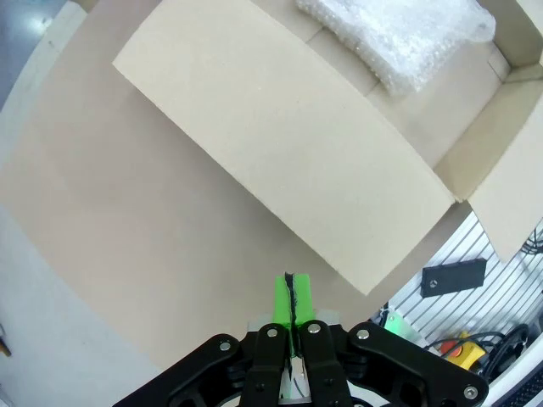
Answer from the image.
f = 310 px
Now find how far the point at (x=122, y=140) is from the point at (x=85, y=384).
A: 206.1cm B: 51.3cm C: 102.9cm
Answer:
A: 206.1cm
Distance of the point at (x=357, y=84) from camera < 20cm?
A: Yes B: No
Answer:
B: No
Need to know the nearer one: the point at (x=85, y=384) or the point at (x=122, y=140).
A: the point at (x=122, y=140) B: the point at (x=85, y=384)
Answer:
A: the point at (x=122, y=140)
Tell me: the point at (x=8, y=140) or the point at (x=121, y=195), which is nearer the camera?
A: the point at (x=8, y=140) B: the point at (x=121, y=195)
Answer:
B: the point at (x=121, y=195)
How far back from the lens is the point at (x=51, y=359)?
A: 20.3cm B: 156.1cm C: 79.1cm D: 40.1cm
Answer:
B: 156.1cm
